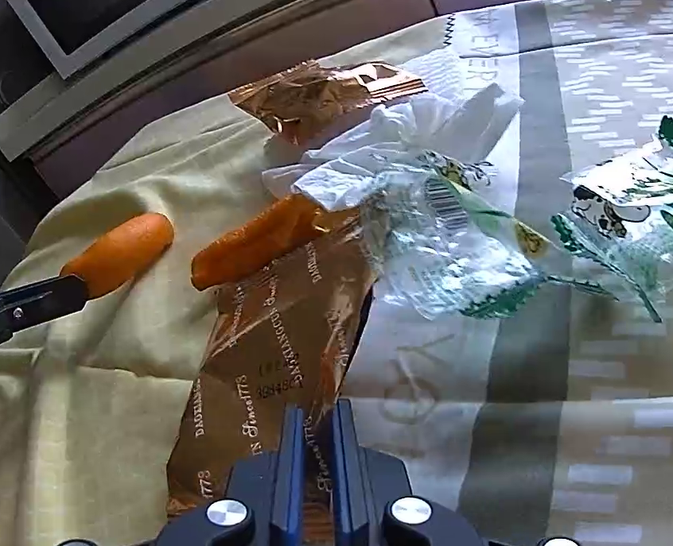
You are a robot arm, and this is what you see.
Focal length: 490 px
Is the spot at pixel (254,222) more distant from the camera than 20 inches? No.
Please report the distance between the lens and the spot at pixel (136,75). (Unit: inches) 24.7 inches.
How far back from the lens is the spot at pixel (462,447) (inches)? 4.5 inches.
Distance of the spot at pixel (460,197) from camera < 2 inches? No.
Need depth of the spot at pixel (272,64) from the camera. (Unit: inches) 24.1 inches.
Which is farther out, the spot at pixel (613,352) or the spot at pixel (561,53)? The spot at pixel (561,53).
How far is the spot at pixel (460,197) to the spot at pixel (272,64) (inches)? 21.5 inches.
